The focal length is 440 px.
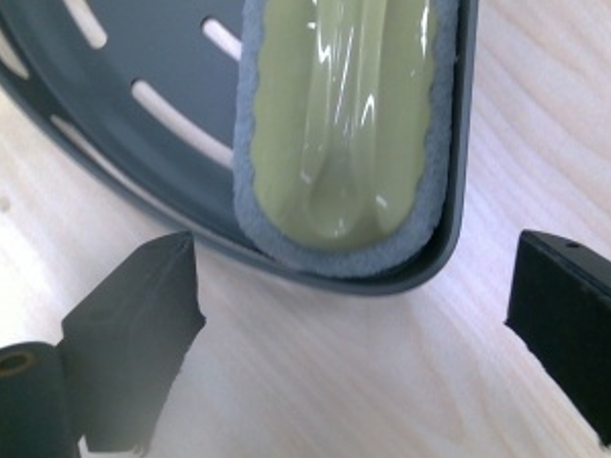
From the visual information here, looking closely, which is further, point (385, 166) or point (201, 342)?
point (201, 342)

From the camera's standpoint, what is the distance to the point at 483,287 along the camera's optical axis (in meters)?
0.186

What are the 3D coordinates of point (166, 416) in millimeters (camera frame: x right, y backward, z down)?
(-61, -194, 82)

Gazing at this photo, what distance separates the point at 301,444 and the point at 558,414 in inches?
4.36

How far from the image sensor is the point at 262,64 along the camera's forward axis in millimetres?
152

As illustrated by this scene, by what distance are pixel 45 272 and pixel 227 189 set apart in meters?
0.089

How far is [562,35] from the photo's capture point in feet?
0.605

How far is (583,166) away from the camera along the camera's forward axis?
18.4 cm

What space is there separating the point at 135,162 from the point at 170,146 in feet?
0.055

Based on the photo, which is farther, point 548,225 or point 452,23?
point 548,225

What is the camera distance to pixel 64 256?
0.195 meters

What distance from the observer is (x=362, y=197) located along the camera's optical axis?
0.146 m

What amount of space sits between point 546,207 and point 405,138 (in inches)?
3.21

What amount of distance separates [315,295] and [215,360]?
52 mm

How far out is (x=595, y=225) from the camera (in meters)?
0.184

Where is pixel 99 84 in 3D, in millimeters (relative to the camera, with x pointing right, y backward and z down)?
(-89, -193, -62)

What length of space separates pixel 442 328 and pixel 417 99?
0.316 feet

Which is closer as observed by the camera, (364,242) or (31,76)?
(364,242)

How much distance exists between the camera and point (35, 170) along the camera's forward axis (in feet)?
0.642

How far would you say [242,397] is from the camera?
0.192 meters

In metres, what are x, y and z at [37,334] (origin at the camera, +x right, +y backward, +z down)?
(-0.118, -0.196, 0.047)
